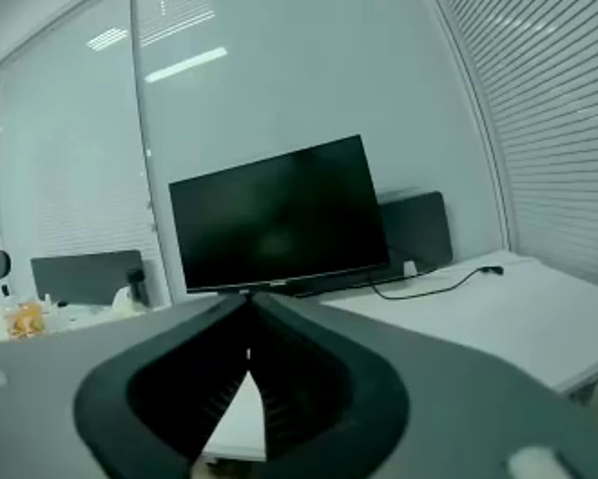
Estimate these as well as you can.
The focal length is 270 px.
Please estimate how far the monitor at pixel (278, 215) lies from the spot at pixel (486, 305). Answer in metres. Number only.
0.544
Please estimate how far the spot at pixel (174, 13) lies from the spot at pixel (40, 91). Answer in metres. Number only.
0.868
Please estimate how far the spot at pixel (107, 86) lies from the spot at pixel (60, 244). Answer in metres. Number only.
0.771
